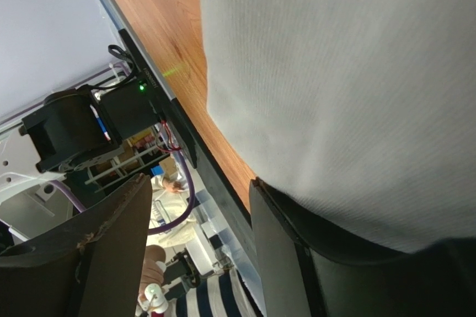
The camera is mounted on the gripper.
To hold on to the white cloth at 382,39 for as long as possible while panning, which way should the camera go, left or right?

right

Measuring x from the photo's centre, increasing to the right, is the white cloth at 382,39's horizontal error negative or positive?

positive

